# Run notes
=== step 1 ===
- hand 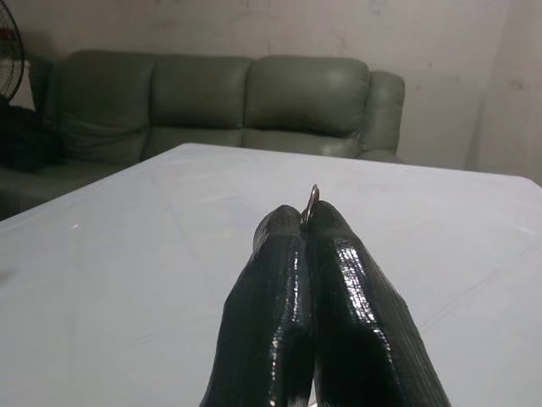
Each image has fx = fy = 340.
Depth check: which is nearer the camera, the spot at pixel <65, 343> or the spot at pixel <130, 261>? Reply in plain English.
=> Pretty sure it's the spot at pixel <65, 343>.
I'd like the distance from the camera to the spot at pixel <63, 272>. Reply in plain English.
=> It's about 31.9 centimetres away.
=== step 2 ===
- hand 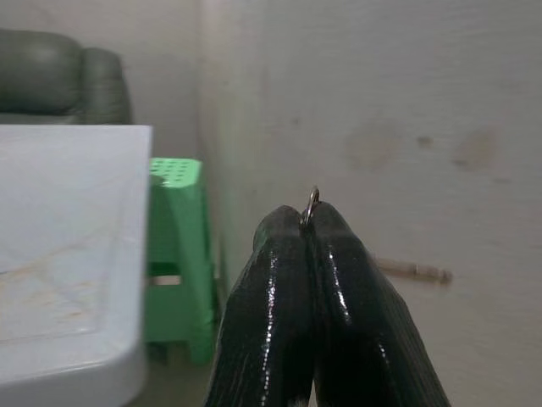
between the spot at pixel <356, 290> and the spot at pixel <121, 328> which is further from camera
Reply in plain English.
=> I think the spot at pixel <121, 328>.
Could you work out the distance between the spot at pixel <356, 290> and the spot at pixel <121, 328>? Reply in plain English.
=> 23.6 centimetres
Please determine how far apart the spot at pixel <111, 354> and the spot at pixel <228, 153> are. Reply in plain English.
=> Approximately 67.3 centimetres.
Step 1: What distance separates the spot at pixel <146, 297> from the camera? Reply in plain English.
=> It's roughly 29.1 centimetres from the lens.
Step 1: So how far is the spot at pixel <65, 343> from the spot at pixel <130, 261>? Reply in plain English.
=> About 10.8 centimetres.
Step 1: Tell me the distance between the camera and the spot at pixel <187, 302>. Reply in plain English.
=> Maybe 28.7 centimetres.
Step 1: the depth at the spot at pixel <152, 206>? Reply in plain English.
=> Looks like 46.9 centimetres.
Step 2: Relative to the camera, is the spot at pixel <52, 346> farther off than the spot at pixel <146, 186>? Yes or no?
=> No.
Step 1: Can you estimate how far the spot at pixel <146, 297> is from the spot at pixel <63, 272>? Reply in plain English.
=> Approximately 9.3 centimetres.
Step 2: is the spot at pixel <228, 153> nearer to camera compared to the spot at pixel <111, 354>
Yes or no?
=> No.
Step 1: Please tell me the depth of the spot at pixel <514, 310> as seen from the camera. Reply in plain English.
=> About 29.5 centimetres from the camera.
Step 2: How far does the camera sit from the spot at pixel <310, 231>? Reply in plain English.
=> Roughly 8.1 centimetres from the viewpoint.
